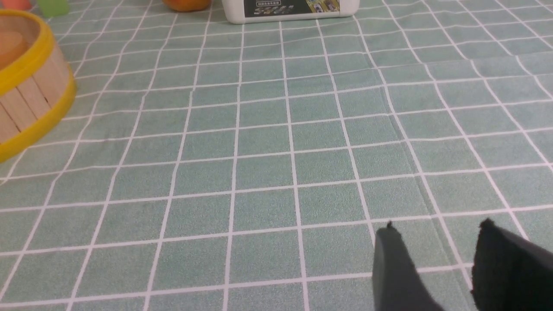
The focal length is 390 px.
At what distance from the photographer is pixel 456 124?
1.025 feet

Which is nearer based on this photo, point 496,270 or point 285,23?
point 496,270

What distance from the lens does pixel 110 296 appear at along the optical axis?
0.762 ft

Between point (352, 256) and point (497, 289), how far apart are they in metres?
0.146

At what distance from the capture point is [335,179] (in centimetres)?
28.6

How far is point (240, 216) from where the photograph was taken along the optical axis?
0.270 meters

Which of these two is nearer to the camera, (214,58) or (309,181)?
(309,181)

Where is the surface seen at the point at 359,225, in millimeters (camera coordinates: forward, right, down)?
(254, 48, 41)

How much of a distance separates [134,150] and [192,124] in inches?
2.12

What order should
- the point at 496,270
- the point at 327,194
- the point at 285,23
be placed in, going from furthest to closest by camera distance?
the point at 285,23 > the point at 327,194 > the point at 496,270

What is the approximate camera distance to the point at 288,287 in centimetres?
22.8

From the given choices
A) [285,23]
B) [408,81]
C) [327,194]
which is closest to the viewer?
[327,194]

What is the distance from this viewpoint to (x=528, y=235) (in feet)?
0.764

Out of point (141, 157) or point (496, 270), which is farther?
point (141, 157)

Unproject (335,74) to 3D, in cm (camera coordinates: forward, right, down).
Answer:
(39.2, 5.1, -8.9)

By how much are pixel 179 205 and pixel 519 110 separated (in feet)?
0.903

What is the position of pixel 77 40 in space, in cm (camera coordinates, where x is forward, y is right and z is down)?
(50.0, -26.3, -15.5)

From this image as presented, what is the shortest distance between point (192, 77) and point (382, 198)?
24.3 centimetres

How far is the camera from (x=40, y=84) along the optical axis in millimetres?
328

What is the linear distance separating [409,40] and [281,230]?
0.275 meters

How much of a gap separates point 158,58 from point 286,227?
286 millimetres

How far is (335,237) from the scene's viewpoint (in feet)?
0.817

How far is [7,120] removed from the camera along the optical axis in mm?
310
